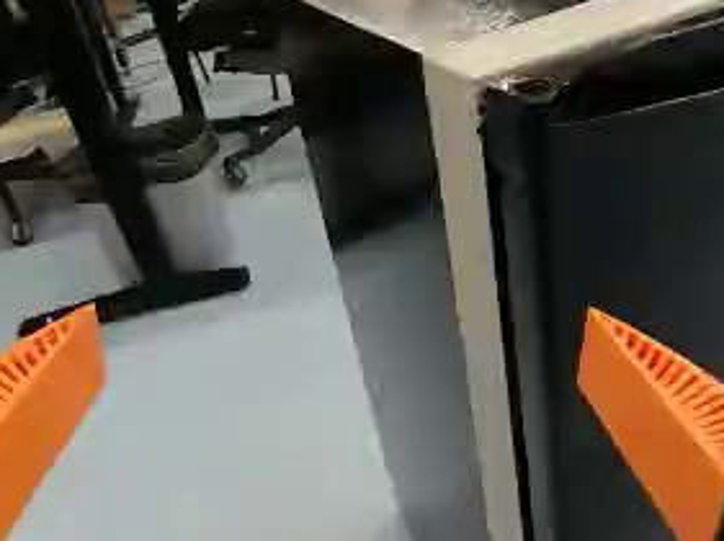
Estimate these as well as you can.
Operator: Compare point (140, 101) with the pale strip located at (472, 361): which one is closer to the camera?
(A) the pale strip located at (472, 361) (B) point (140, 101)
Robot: (A) the pale strip located at (472, 361)
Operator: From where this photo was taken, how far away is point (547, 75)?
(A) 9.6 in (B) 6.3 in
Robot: (A) 9.6 in
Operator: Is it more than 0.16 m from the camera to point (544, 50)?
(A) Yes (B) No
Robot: (A) Yes
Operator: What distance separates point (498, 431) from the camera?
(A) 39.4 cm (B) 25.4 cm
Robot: (A) 39.4 cm
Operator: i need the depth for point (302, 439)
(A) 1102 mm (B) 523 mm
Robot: (A) 1102 mm
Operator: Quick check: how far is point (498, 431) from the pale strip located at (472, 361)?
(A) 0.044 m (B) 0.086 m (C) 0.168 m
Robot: (A) 0.044 m
